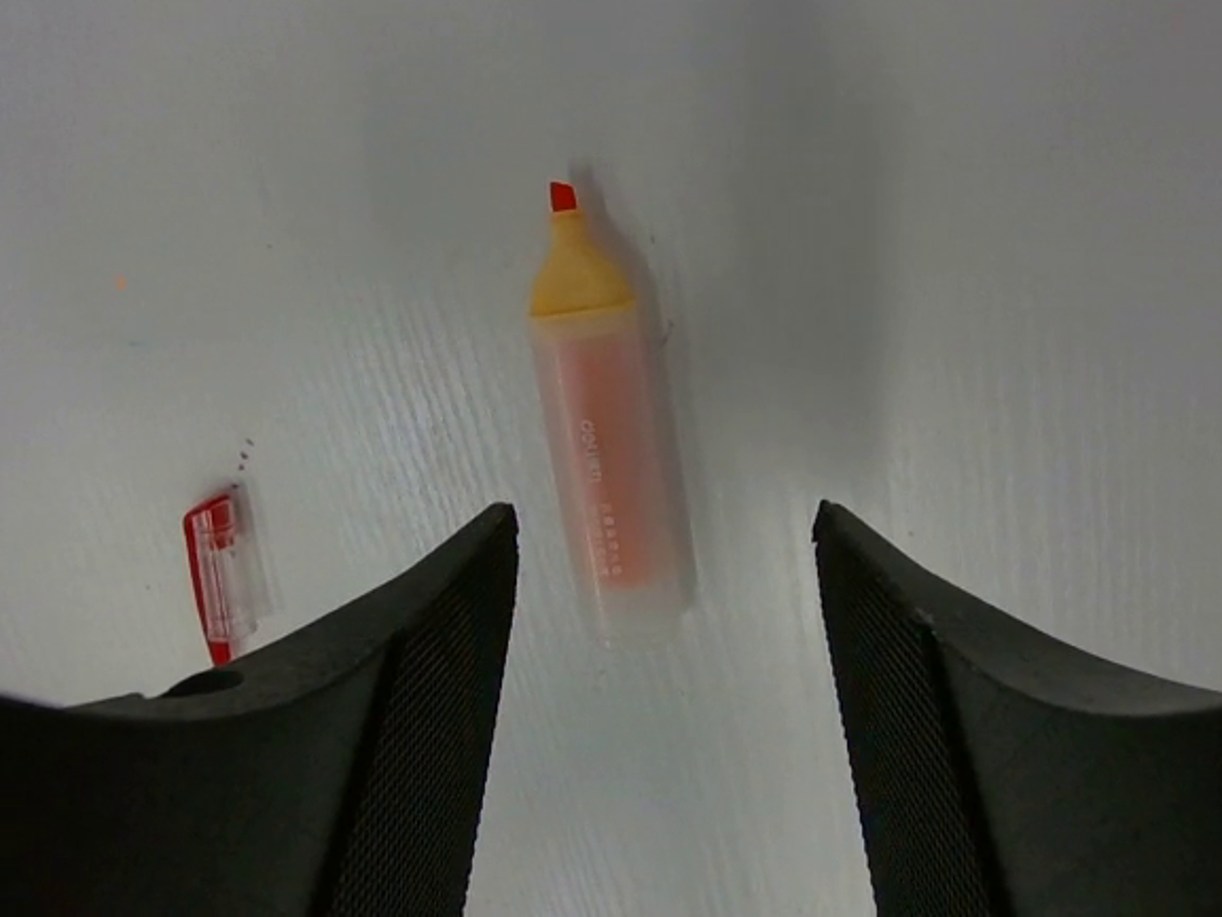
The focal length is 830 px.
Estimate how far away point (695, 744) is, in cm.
21.0
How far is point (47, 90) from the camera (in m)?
0.176
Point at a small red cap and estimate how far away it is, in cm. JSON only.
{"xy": [219, 574], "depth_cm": 20.2}
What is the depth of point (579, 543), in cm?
19.6
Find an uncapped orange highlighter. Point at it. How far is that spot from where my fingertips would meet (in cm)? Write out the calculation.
Where the fingertips would meet: pixel (662, 526), depth: about 14.9 cm
Uncapped orange highlighter: pixel (611, 460), depth: about 18.7 cm
Forward = object depth - fingertip depth = 18.7 - 14.9 = 3.8 cm
Right of the fingertips: about -1.2 cm
Down from the fingertips: about -0.9 cm
Total distance = sqrt(forward^2 + right^2 + down^2) = sqrt(3.8^2 + (-1.2)^2 + (-0.9)^2) = 4.1 cm
